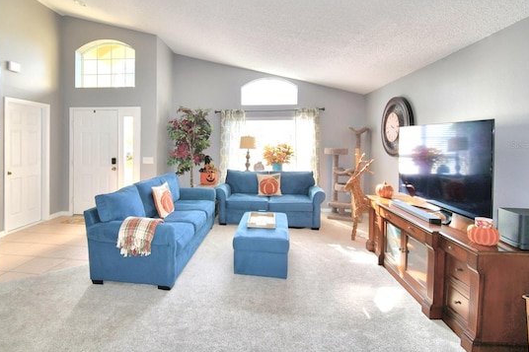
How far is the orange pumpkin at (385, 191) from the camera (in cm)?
331.4
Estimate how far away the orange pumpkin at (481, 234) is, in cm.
188.8
